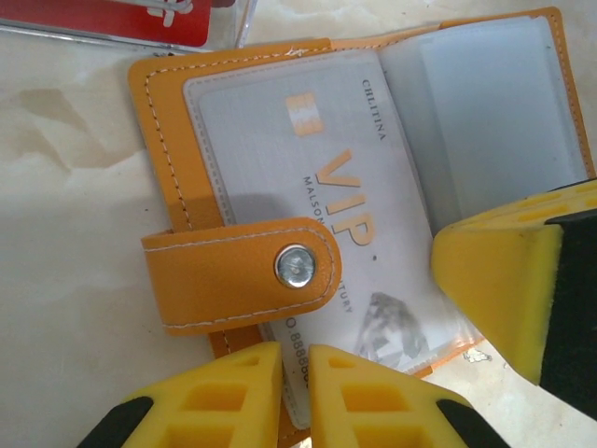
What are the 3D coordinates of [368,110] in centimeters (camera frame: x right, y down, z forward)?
(2.2, -3.3, 10.5)

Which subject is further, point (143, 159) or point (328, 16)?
point (328, 16)

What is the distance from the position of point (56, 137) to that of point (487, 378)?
14.3cm

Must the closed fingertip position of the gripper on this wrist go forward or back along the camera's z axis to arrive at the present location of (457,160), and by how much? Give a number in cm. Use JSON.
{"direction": "forward", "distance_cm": 1.8}

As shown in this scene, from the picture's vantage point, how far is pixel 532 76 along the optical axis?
12.7 centimetres

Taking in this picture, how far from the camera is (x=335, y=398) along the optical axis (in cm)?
6.4

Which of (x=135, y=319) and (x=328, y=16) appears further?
(x=328, y=16)

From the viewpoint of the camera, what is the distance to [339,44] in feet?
0.366

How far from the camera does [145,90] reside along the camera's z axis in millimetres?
88

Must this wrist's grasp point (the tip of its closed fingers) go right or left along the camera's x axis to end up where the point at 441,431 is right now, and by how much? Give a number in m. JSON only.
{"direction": "right", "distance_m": 0.022}

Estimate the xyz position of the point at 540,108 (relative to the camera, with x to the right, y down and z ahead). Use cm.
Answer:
(8.6, -4.1, 12.6)

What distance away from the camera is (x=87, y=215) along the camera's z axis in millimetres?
85

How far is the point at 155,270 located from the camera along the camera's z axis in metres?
0.075

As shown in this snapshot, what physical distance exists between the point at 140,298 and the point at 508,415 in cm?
12.3

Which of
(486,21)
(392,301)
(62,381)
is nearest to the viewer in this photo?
(62,381)

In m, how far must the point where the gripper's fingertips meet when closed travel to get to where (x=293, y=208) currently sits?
0.039

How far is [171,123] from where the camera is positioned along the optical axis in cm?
8.9

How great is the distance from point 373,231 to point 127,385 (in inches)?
2.83

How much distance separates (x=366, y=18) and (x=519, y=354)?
106 mm

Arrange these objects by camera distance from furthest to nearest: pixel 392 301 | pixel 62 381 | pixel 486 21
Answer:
pixel 486 21
pixel 392 301
pixel 62 381

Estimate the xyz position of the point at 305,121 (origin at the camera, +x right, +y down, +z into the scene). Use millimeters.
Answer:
(4, -28, 99)

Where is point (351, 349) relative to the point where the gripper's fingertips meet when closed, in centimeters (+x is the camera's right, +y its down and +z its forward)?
(1.5, -0.2, 0.2)

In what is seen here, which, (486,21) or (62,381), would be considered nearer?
(62,381)

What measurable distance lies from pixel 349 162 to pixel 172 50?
0.181 feet

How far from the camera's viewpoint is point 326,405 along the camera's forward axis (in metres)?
0.062

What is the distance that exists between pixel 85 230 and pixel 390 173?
0.080 meters

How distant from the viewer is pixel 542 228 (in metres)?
0.070
